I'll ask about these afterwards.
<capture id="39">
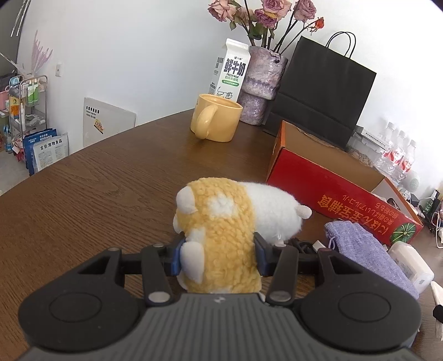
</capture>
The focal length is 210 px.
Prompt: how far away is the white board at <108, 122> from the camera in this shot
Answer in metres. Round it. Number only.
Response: 0.92

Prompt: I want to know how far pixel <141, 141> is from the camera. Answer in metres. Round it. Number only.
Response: 0.32

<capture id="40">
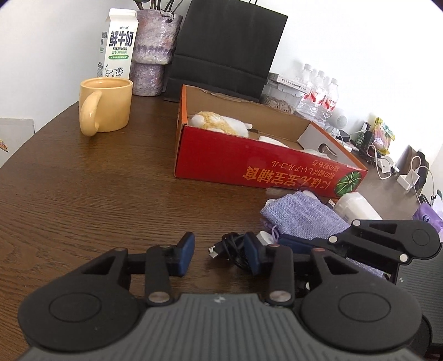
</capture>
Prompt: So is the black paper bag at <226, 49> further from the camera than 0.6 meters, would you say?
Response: No

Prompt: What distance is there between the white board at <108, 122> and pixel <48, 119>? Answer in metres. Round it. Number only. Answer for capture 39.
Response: 0.79

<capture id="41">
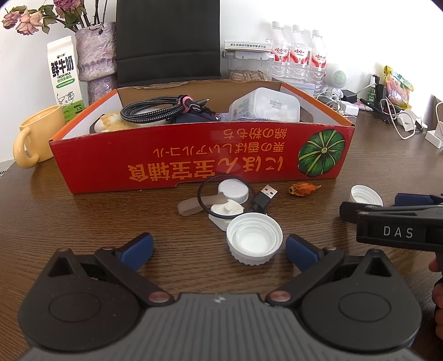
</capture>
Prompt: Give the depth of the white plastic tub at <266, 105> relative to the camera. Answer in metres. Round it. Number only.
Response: 0.21

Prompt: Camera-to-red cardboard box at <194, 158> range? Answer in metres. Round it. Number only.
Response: 0.19

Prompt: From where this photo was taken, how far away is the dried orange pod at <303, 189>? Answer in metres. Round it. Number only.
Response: 0.20

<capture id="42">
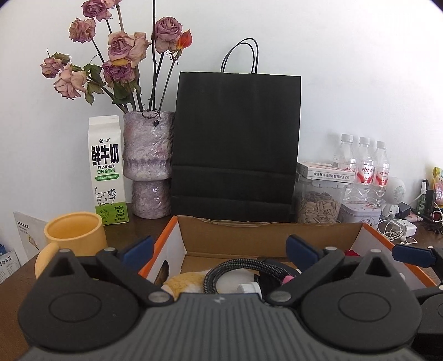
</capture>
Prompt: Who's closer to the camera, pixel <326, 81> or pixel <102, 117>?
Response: pixel <102, 117>

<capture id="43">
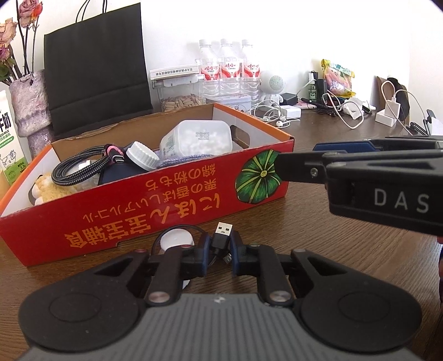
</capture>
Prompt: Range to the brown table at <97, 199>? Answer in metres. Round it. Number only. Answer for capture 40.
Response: 0.19

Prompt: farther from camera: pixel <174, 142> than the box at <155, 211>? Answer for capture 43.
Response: Yes

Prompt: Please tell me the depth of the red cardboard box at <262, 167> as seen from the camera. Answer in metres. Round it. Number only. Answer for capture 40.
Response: 0.26

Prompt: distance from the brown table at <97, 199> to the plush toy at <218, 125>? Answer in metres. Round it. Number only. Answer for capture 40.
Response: 0.19

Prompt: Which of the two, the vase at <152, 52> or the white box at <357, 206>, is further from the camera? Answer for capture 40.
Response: vase

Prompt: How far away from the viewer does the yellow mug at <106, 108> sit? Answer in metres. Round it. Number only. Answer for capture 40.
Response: 0.27

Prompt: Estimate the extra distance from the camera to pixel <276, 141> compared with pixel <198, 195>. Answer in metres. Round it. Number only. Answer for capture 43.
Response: 0.04

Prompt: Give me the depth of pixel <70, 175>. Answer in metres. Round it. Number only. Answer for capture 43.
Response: 0.17

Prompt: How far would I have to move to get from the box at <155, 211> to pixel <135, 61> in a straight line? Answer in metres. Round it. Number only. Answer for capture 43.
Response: 0.37

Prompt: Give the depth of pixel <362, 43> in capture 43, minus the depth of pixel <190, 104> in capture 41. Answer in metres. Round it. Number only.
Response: 0.40

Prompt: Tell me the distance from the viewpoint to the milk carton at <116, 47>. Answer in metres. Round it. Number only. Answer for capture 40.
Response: 0.35

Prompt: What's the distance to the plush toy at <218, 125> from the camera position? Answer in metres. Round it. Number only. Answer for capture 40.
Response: 0.28

